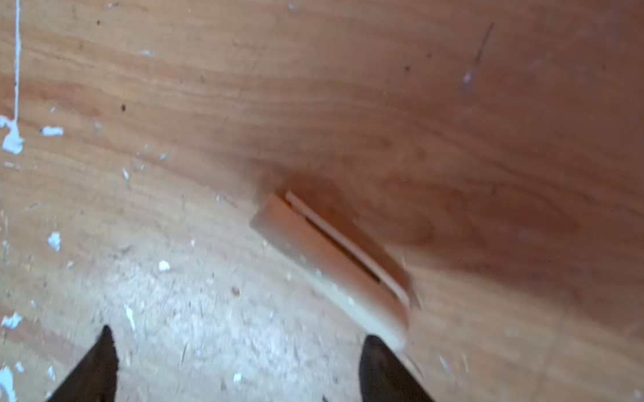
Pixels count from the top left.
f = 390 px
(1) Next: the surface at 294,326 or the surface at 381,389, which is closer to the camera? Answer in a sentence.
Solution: Between the surface at 294,326 and the surface at 381,389, the one that comes first in depth is the surface at 381,389.
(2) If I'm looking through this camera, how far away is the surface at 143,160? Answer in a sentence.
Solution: The distance between the lens and the surface at 143,160 is 13.6 centimeters.
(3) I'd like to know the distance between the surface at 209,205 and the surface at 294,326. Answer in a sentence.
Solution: As the crow flies, the surface at 209,205 to the surface at 294,326 is 5.0 centimeters.
